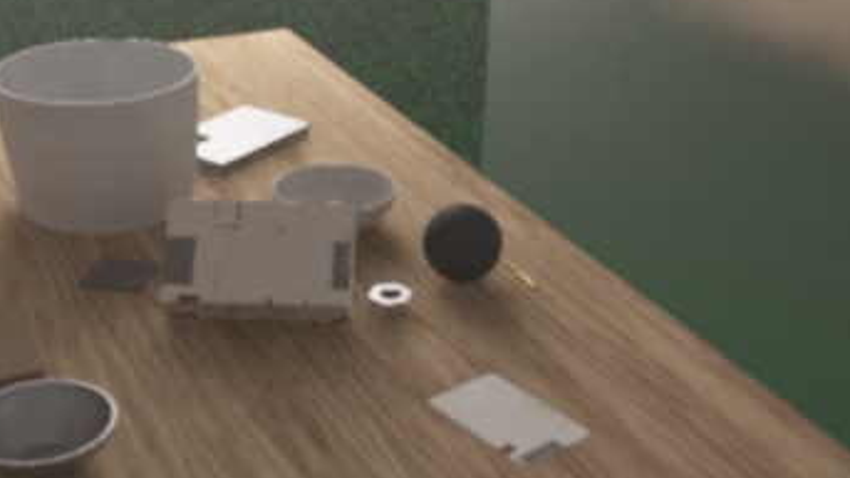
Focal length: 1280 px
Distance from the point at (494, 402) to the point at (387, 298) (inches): 5.5 inches
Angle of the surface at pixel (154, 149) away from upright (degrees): 5°
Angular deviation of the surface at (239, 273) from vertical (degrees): 48°
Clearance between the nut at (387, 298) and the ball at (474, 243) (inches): 1.2 inches
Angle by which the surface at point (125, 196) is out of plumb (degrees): 8°
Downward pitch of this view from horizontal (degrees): 26°
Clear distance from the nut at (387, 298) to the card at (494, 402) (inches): 3.5 inches
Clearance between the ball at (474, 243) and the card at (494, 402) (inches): 4.2 inches
